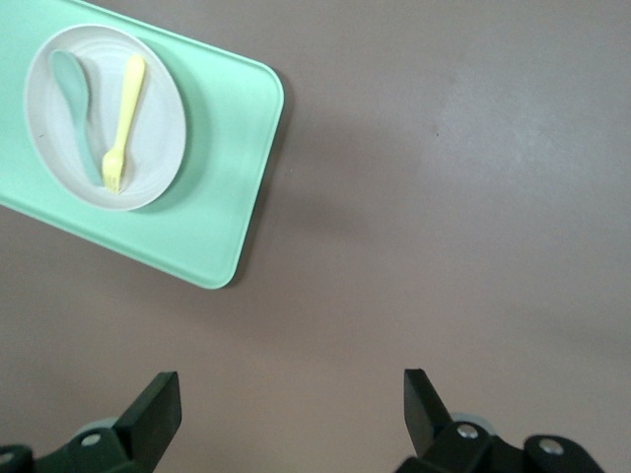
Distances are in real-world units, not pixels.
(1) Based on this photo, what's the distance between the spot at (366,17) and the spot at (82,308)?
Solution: 51.4 centimeters
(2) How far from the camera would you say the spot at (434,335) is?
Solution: 43.7 centimeters
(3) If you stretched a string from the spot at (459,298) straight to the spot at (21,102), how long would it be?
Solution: 56.5 centimeters
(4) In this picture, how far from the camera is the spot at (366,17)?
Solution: 36.6 centimeters
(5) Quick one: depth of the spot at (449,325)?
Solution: 43.0 centimeters
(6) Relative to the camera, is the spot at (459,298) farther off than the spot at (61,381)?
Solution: no
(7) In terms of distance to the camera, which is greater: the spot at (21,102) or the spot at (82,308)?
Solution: the spot at (82,308)
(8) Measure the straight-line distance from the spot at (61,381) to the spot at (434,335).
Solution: 54.8 centimeters
